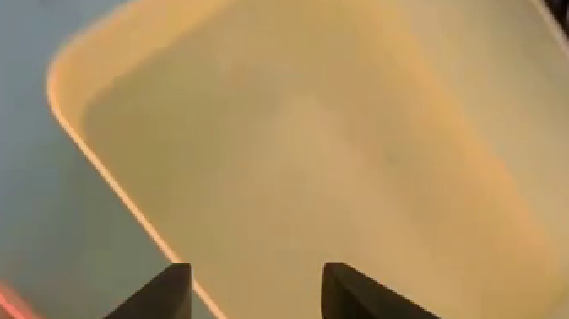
**Question:** Must the end effector translate rightward to align with the yellow tray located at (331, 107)?
A: No B: Yes
**Answer:** B

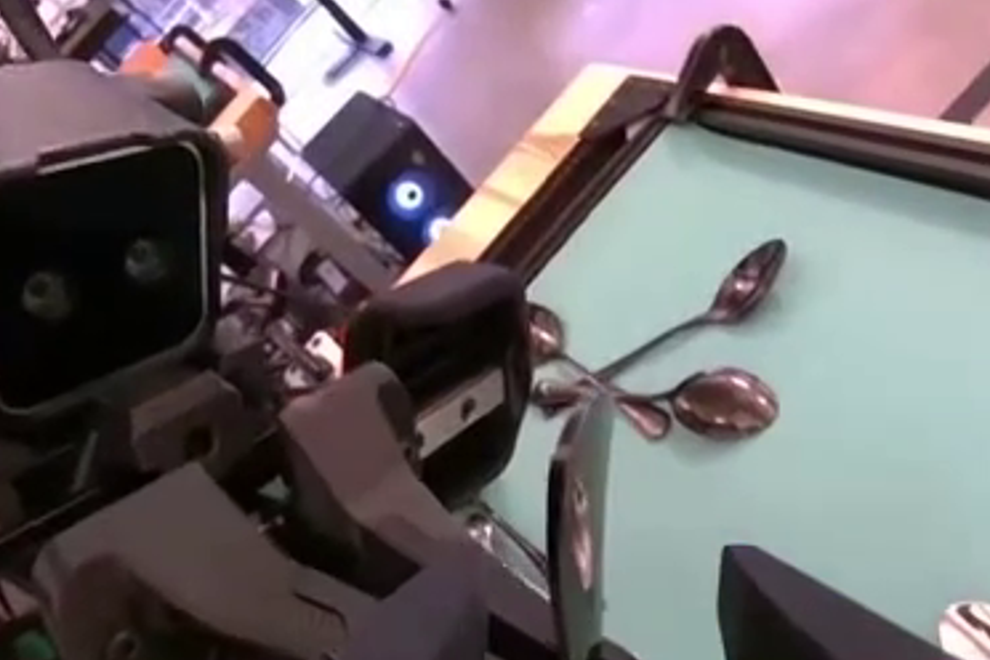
**Question:** Must the end effector translate rightward to align with the dark-handled spoon located at (656, 421)?
A: No B: Yes
**Answer:** B

